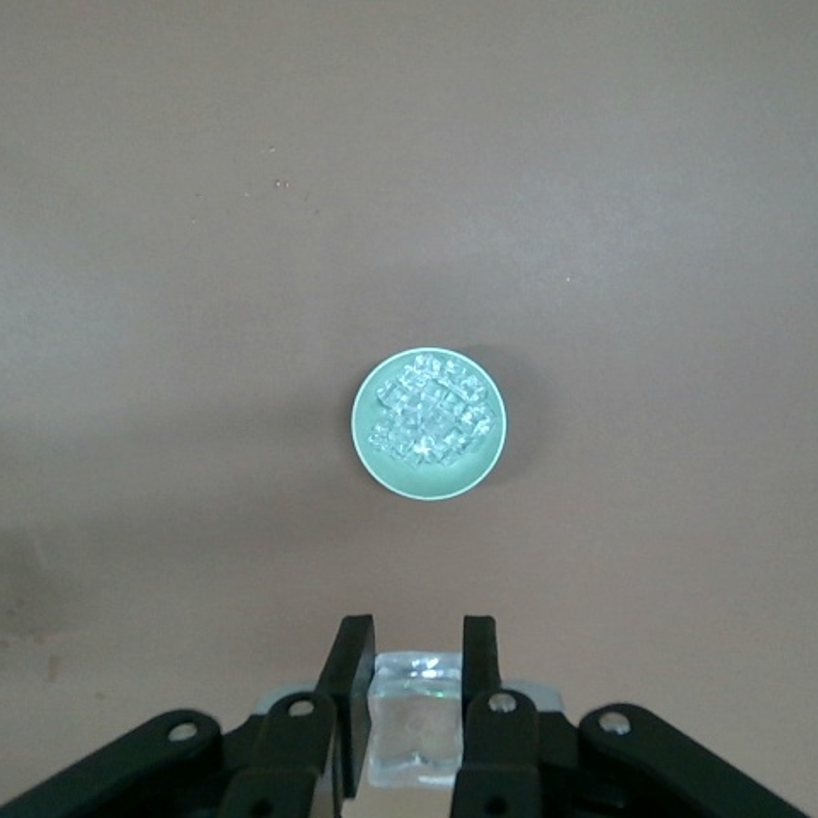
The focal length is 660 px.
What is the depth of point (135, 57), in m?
0.579
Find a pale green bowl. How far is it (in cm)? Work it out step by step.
Location: (435, 481)
Opposite edges: (351, 424), (505, 424)
Apparent span = 505 − 351 = 154 px
Real span ≈ 13.4 cm
Depth = focal length × real span / apparent span = 660 × 13.4 / 154 = 57.4 cm
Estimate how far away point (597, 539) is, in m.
0.640
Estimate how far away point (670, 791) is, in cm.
9.3
